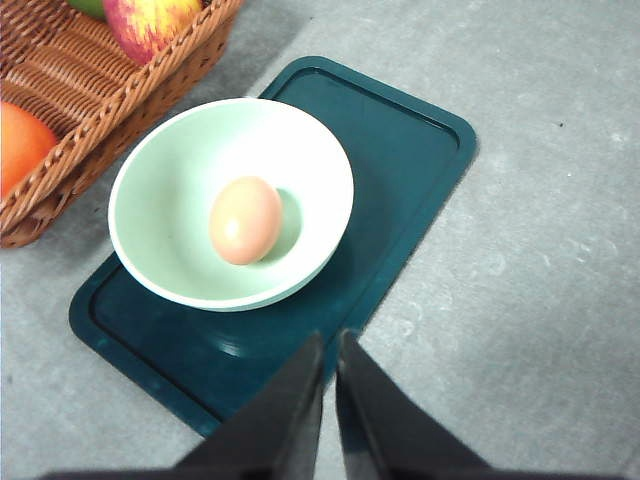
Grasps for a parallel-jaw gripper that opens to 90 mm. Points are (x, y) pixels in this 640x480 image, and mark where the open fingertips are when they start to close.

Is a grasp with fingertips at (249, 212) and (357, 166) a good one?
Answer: Yes

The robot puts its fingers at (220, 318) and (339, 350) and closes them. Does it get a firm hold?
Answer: No

